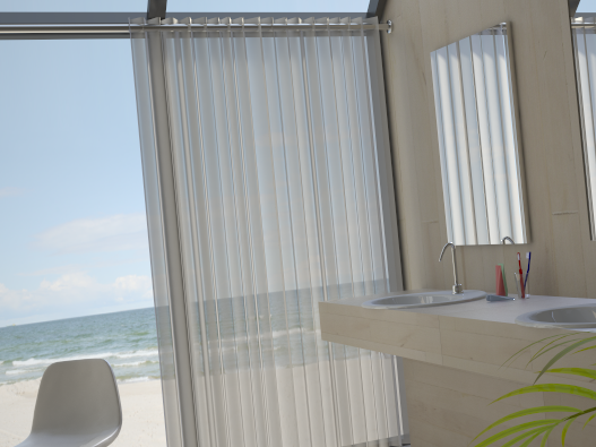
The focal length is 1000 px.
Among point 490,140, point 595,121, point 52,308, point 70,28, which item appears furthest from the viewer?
point 52,308

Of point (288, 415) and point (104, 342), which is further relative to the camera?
point (104, 342)

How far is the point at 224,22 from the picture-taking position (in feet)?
15.1

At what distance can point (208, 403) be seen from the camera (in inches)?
178

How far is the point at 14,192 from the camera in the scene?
46.9 ft

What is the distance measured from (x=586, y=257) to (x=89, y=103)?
11.9 m

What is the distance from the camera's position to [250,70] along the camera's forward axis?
4657mm

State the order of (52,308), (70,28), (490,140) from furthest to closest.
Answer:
(52,308), (70,28), (490,140)

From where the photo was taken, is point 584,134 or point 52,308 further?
point 52,308

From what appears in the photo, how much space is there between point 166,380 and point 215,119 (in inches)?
46.2

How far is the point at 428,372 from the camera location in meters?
4.49

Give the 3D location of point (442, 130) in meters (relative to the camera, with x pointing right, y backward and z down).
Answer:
(0.64, -4.39, -0.41)

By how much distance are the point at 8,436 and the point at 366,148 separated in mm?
10808

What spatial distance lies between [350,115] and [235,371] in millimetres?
1321

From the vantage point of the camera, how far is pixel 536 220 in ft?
12.4

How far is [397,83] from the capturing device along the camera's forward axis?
15.9 ft

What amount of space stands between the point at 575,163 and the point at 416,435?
1721mm

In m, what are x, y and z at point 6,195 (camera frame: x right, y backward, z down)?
(-4.00, -14.26, -0.40)

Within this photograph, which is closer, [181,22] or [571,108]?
[571,108]

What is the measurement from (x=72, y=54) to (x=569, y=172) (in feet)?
39.1

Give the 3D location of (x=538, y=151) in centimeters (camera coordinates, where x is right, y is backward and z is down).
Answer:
(91, -373, -27)

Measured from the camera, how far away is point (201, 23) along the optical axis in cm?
454

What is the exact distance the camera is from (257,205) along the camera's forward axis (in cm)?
460
